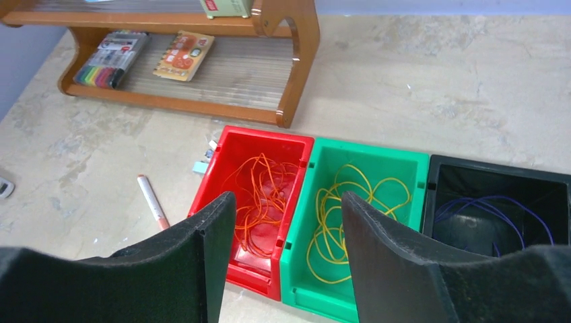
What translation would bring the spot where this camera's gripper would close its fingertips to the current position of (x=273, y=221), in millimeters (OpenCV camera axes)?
(-20, 55, 225)

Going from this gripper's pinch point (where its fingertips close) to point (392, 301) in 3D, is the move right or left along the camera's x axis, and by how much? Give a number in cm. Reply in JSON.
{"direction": "right", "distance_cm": 2.8}

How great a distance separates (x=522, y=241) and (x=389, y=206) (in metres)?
0.137

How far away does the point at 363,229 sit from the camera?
10.4 cm

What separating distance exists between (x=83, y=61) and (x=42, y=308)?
0.720 meters

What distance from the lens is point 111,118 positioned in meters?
0.550

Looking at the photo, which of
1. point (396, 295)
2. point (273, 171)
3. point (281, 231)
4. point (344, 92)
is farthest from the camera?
point (344, 92)

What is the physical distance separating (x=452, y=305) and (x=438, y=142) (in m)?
0.365

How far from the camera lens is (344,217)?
0.141 meters

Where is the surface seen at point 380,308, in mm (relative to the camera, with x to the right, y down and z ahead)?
(26, 41, 84)

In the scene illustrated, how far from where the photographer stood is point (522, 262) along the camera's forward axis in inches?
1.47

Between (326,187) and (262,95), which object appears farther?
(262,95)

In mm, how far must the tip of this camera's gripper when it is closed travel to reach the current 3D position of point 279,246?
159

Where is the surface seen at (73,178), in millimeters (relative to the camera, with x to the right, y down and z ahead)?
(-386, 22, 512)

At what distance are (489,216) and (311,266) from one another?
0.681 ft

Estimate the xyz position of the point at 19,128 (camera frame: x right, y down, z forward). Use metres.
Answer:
(-0.572, -0.080, 0.608)

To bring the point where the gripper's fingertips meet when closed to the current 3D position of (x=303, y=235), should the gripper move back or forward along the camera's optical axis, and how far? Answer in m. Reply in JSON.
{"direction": "forward", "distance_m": 0.157}

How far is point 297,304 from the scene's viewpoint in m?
0.309

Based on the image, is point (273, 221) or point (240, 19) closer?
point (240, 19)

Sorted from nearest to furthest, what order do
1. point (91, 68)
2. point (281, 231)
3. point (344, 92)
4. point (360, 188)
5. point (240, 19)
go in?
point (281, 231)
point (240, 19)
point (360, 188)
point (344, 92)
point (91, 68)

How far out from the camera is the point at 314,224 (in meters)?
0.331

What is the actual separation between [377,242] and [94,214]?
51.6 centimetres

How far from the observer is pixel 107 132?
1.762 feet

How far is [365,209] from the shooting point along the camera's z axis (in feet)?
0.367

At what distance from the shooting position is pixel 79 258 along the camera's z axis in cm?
44.2

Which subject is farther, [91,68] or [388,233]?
[91,68]

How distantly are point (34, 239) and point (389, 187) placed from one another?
22.38 inches
